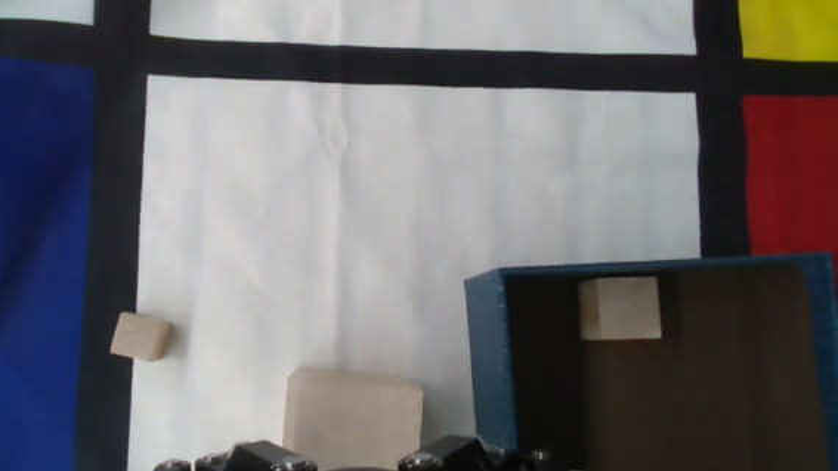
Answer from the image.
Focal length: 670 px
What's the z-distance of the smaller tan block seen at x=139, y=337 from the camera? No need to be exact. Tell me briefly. It's roughly 32 centimeters from the lens.
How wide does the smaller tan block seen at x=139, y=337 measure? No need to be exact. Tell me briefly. 2 centimeters wide.
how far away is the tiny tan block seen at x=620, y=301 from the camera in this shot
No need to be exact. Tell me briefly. Maybe 32 centimeters.
